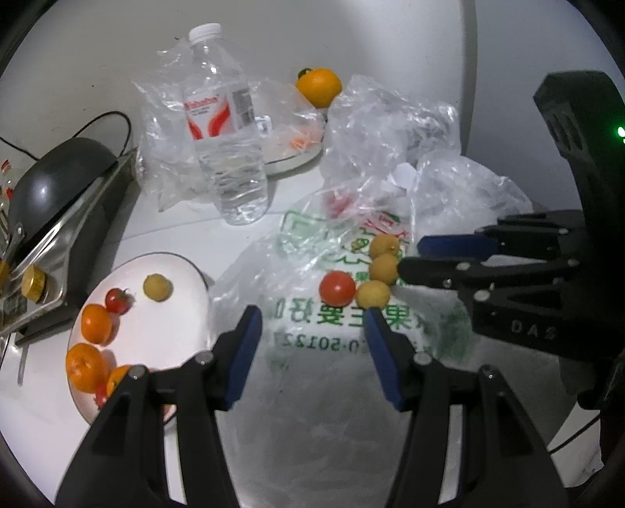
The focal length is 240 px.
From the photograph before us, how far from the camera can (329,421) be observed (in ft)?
0.402

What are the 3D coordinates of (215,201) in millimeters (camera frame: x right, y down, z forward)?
(-107, -57, 251)

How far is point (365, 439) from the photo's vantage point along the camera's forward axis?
0.111 metres

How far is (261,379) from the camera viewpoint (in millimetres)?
146

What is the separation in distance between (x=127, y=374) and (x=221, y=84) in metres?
0.218

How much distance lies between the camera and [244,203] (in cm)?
25.1

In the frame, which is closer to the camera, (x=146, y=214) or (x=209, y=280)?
(x=209, y=280)

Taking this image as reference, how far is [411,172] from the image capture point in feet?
0.679

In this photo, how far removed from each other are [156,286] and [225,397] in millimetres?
159

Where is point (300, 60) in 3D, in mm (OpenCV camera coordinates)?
(-24, -440, 417)

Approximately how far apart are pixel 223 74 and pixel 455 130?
0.227 m

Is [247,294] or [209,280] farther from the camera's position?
[209,280]

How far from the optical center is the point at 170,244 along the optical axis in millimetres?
259

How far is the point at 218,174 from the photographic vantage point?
0.220 metres

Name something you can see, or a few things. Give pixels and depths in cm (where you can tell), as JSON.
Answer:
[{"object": "dark pan", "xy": [58, 176]}, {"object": "water bottle", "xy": [222, 129]}, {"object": "printed bag", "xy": [312, 324], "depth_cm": 17.5}, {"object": "white plate", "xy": [164, 332], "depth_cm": 16.8}]

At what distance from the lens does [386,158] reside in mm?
208

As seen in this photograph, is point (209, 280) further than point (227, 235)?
No

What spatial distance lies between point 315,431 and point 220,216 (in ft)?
0.844
